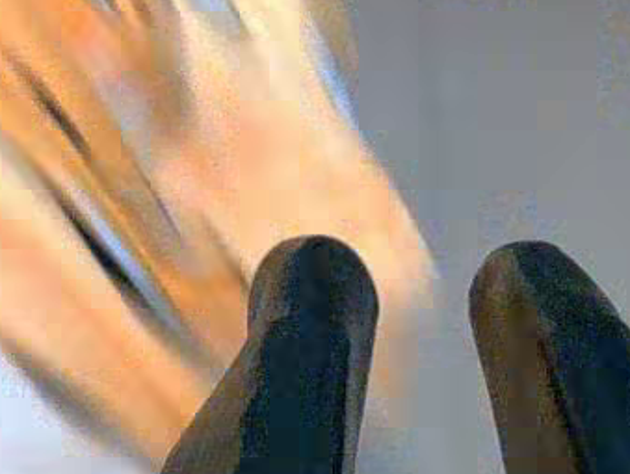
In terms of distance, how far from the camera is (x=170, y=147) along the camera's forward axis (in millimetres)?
300

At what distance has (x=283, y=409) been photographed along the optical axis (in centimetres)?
6.6

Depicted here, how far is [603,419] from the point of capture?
64 millimetres

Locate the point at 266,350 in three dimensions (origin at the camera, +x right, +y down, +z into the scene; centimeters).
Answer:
(-0.4, 1.1, 7.3)

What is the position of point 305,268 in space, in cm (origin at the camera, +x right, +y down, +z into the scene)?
(-0.1, 0.4, 9.4)

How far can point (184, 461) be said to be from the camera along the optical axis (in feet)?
0.216

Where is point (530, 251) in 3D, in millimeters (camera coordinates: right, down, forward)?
(27, 2, 93)

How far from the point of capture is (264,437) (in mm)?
64

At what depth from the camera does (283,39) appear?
35.1cm

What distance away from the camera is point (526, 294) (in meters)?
0.084

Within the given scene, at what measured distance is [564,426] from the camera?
0.066 meters

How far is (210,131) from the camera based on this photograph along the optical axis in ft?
1.027
